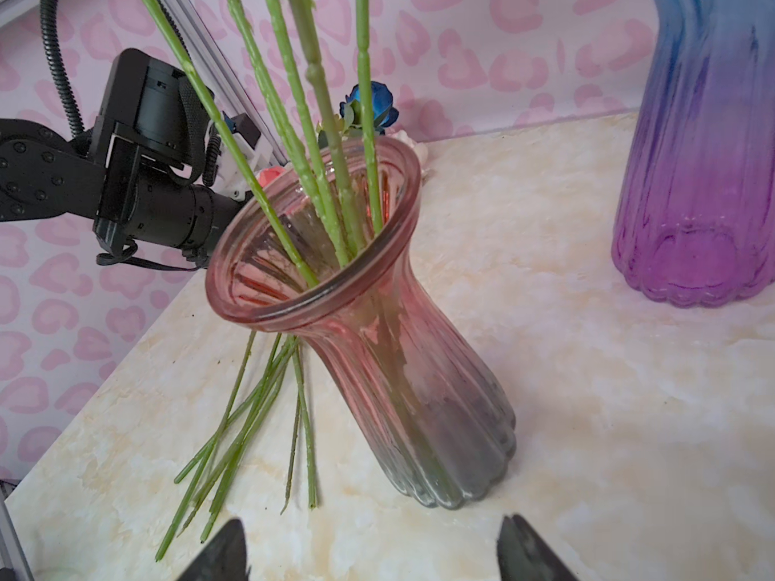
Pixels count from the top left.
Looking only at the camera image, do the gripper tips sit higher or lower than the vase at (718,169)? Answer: lower
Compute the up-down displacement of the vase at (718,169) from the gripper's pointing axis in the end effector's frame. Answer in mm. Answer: up 62 mm
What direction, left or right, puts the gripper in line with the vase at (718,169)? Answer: right
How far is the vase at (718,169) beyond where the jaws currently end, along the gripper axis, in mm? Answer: 157 mm
